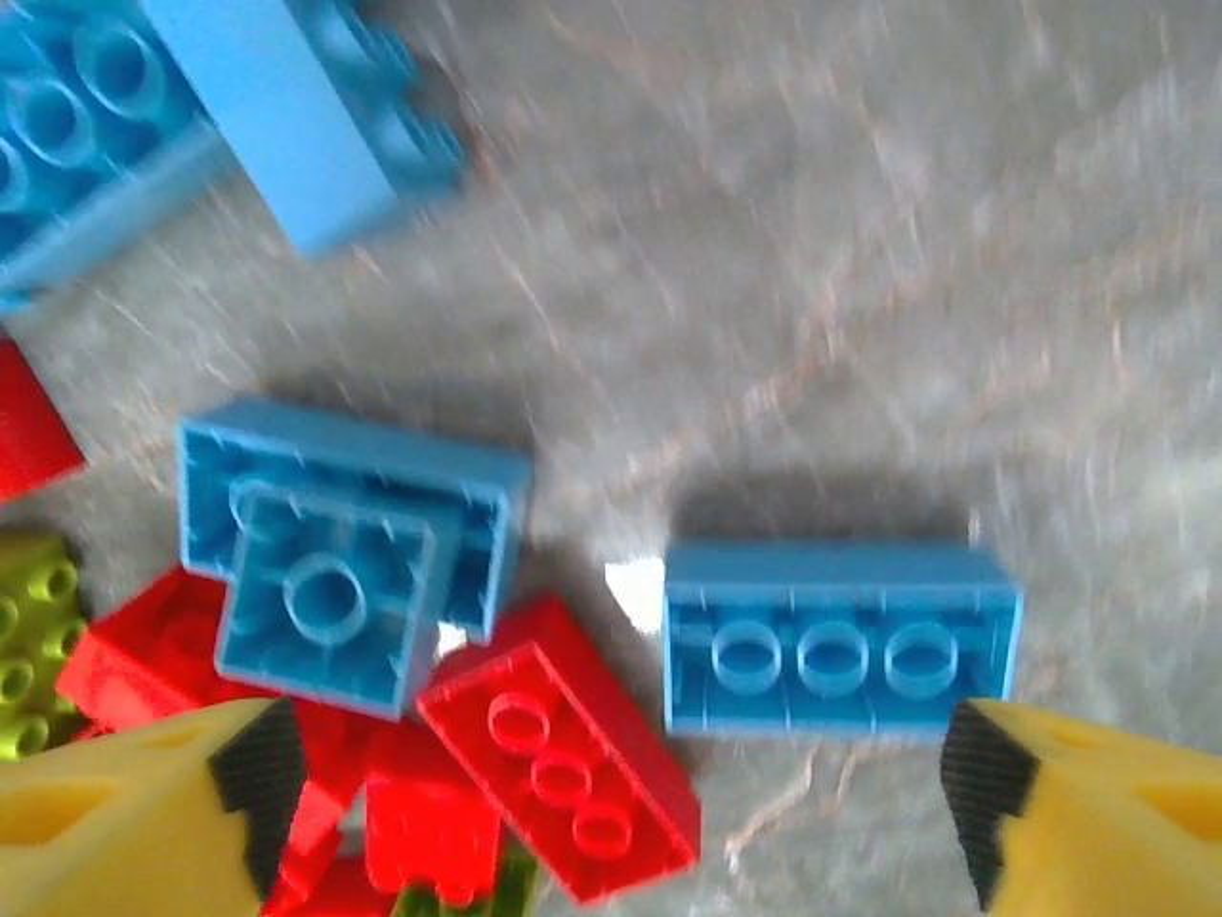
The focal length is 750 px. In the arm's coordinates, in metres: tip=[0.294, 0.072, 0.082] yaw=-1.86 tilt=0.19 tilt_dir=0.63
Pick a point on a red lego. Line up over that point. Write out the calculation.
Red lego: pixel (527, 707)
Spot straight below the gripper: (670, 512)
Offset right in the picture ~ -0.026 m
Offset up in the picture ~ -0.035 m
Picture right, in the arm's axes = (cos(yaw), sin(yaw)) = (cos(-1.86), sin(-1.86)) = (-0.285, -0.958)
Picture up, in the arm's axes = (-sin(yaw), cos(yaw)) = (0.958, -0.285)
Move = offset right * picture right + offset up * picture up = -0.026 * (-0.285, -0.958) + (-0.035) * (0.958, -0.285) = (-0.026, 0.035) m
Target = tip + move = (0.294, 0.072) + (-0.026, 0.035) = (0.268, 0.107) m
Length of the move = sqrt((-0.026)**2 + 0.035**2) = 0.044 m
Already lined up (within 0.02 m)? 0.044 >= 0.02, so no
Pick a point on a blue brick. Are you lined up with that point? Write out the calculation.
Blue brick: pixel (787, 639)
Spot straight below the gripper: (670, 512)
Offset right in the picture ~ 0.024 m
Offset up in the picture ~ -0.017 m
Picture right, in the arm's axes = (cos(yaw), sin(yaw)) = (cos(-1.86), sin(-1.86)) = (-0.285, -0.958)
Picture up, in the arm's axes = (-sin(yaw), cos(yaw)) = (0.958, -0.285)
Move = offset right * picture right + offset up * picture up = 0.024 * (-0.285, -0.958) + (-0.017) * (0.958, -0.285) = (-0.023, -0.018) m
Target = tip + move = (0.294, 0.072) + (-0.023, -0.018) = (0.271, 0.054) m
Length of the move = sqrt((-0.023)**2 + (-0.018)**2) = 0.029 m
Lined up (within 0.02 m)? 0.029 >= 0.02, so no
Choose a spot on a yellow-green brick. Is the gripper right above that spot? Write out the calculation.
Yellow-green brick: pixel (41, 612)
Spot straight below the gripper: (670, 512)
Offset right in the picture ~ -0.145 m
Offset up in the picture ~ -0.029 m
Picture right, in the arm's axes = (cos(yaw), sin(yaw)) = (cos(-1.86), sin(-1.86)) = (-0.285, -0.958)
Picture up, in the arm's axes = (-sin(yaw), cos(yaw)) = (0.958, -0.285)
Move = offset right * picture right + offset up * picture up = -0.145 * (-0.285, -0.958) + (-0.029) * (0.958, -0.285) = (0.014, 0.147) m
Target = tip + move = (0.294, 0.072) + (0.014, 0.147) = (0.308, 0.219) m
Length of the move = sqrt(0.014**2 + 0.147**2) = 0.148 m
Lined up (within 0.02 m)? 0.148 >= 0.02, so no
